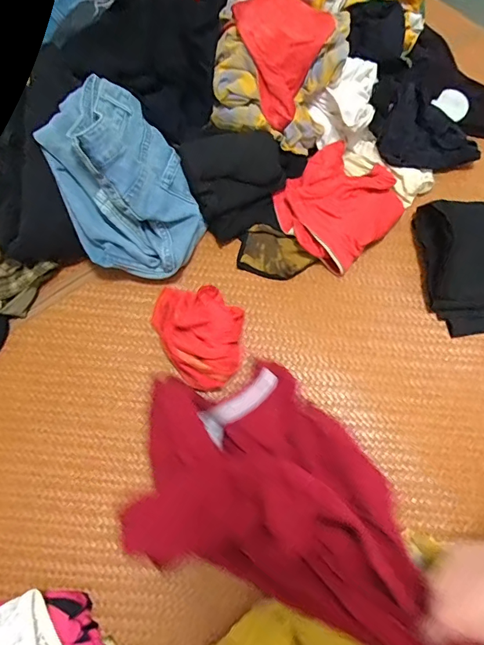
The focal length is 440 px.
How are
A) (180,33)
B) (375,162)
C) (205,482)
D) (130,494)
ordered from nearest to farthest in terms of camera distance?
(205,482)
(130,494)
(180,33)
(375,162)

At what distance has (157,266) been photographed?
0.62m

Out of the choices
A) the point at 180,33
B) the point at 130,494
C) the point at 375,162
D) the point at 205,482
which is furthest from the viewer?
the point at 375,162

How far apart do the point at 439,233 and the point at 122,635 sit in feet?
2.08

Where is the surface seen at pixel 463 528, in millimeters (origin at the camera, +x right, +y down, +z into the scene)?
(264, 245, 527)

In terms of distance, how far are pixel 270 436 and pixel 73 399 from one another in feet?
0.89

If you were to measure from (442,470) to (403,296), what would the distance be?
0.784 ft

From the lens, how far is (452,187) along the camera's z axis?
0.69 m

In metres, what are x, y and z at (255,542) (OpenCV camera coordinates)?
(0.013, 0.220, 0.442)

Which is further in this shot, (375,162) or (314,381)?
(375,162)

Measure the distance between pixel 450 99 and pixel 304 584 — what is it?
739mm

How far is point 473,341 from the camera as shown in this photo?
2.004 ft

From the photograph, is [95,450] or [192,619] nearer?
[192,619]

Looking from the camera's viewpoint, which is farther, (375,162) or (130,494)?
(375,162)

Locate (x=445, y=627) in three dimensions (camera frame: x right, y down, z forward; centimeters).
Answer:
(17.2, 25.7, 37.2)

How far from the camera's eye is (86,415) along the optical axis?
1.917ft

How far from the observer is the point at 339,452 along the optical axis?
1.686 feet

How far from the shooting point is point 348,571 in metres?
0.43

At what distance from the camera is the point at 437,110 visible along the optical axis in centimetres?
71.1

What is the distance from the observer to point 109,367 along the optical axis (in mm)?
606

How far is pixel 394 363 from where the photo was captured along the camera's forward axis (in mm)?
607

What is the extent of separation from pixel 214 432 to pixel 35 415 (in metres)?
0.24

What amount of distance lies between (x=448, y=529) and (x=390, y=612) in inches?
6.45
